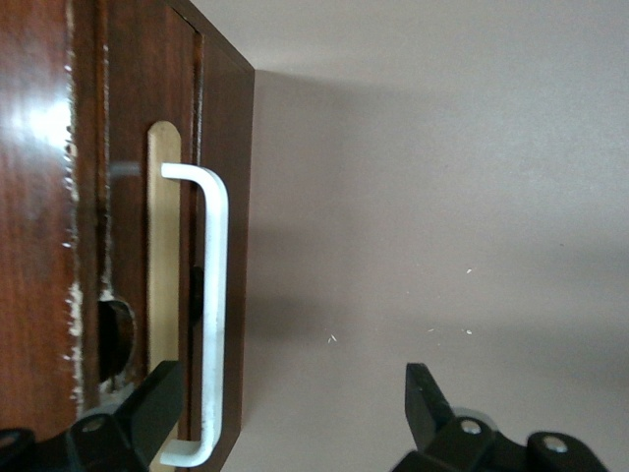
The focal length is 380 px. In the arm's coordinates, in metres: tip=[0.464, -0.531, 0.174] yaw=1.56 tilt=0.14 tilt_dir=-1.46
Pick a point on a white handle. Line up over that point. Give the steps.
White handle: pixel (211, 305)
Where the gripper would land: (334, 287)
Offset right in the image ≈ -0.048 m
Offset up in the image ≈ 0.026 m, ignoring height (the point only appears below the landing spot because of the viewpoint)
Image right, in the arm's axes = (cos(yaw), sin(yaw)) = (cos(1.56), sin(1.56)) = (0.011, 1.000)
Image up, in the arm's axes = (-sin(yaw), cos(yaw)) = (-1.000, 0.011)
Move = offset right × image right + offset up × image up = -0.048 × (0.011, 1.000) + 0.026 × (-1.000, 0.011) = (-0.027, -0.048) m
Goal = tip + move = (0.464, -0.531) + (-0.027, -0.048) = (0.437, -0.579) m
Distance to move = √((-0.027)² + (-0.048)²) = 0.055 m
Lined up before the move (within 0.02 m)? 0.055 ≥ 0.02, so no
